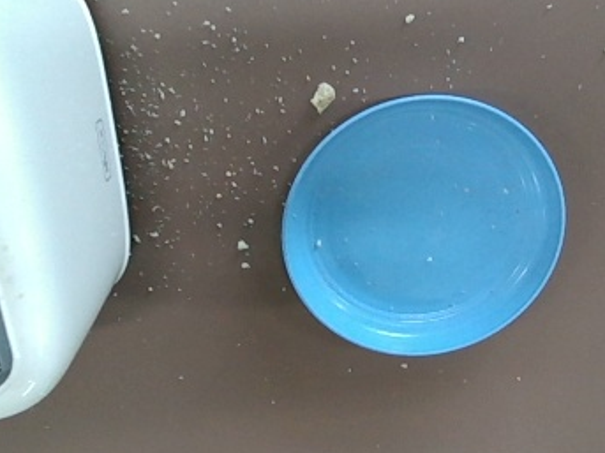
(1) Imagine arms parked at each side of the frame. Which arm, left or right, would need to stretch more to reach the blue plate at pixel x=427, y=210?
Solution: left
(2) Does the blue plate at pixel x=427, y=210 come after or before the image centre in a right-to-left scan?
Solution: before
